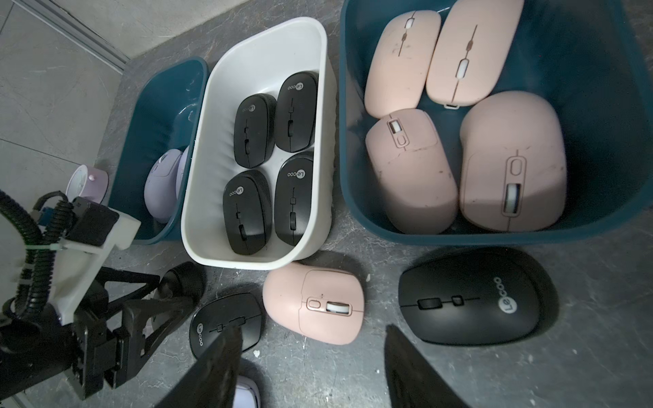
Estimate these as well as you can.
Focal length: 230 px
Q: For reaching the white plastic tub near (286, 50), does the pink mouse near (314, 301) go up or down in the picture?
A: up
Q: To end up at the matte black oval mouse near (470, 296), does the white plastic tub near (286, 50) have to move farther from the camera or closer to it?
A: closer
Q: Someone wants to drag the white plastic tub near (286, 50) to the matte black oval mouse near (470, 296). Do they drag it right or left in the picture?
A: right
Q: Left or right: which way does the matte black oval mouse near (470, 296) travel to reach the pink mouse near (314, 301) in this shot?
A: left
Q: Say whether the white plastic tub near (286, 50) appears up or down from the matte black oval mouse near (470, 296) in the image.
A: up
